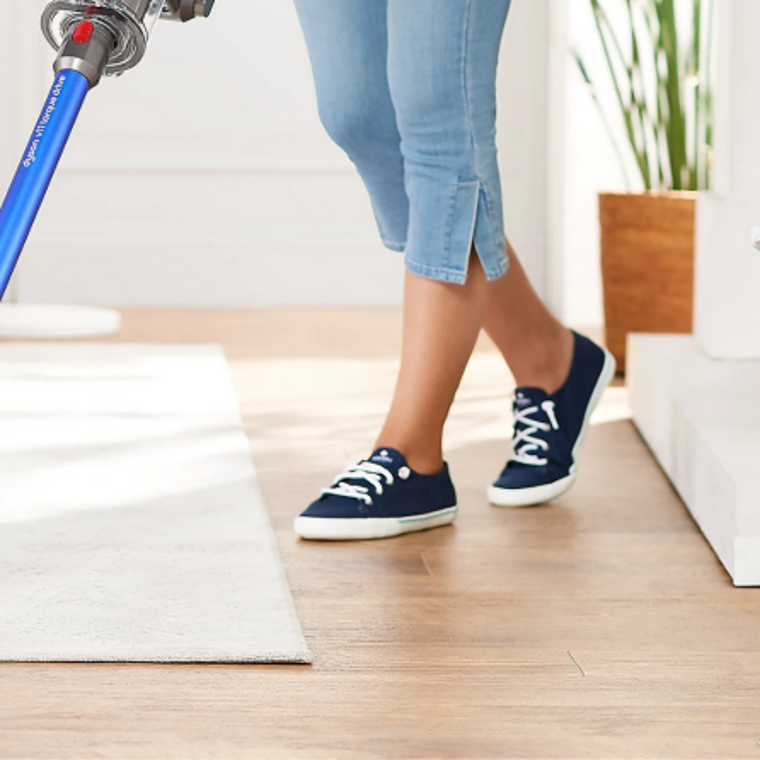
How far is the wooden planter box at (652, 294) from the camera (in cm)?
469.5
